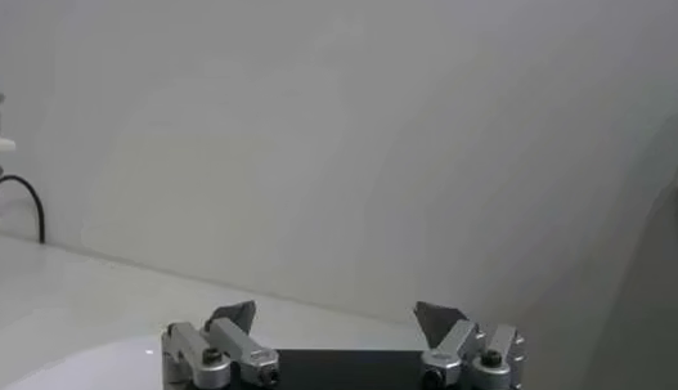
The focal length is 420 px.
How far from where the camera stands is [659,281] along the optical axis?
0.58m

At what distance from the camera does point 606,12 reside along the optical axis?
536 mm

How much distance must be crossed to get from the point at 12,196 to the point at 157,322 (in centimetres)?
35.4

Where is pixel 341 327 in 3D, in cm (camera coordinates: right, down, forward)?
(0.2, 17.7, 55.6)

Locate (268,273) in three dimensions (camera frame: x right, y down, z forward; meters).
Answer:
(-0.103, 0.113, 0.600)

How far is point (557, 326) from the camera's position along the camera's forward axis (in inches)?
23.36

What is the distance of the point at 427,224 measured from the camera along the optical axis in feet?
1.91

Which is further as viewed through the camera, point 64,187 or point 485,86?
point 64,187

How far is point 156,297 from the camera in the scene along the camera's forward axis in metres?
0.52

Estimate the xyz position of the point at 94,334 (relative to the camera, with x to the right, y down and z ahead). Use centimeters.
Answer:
(-25.1, 14.2, 41.1)

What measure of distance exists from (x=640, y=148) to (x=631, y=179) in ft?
0.13

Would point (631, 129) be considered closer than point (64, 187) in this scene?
Yes

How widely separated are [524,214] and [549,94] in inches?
6.14

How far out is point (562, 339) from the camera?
1.952 feet

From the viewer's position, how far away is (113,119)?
0.58m

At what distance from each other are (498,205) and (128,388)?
47.9cm

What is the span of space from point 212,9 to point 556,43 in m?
0.44

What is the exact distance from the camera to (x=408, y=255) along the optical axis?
0.59 m

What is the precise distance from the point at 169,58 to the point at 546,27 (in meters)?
0.49

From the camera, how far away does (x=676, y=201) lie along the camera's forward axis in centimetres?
56.3
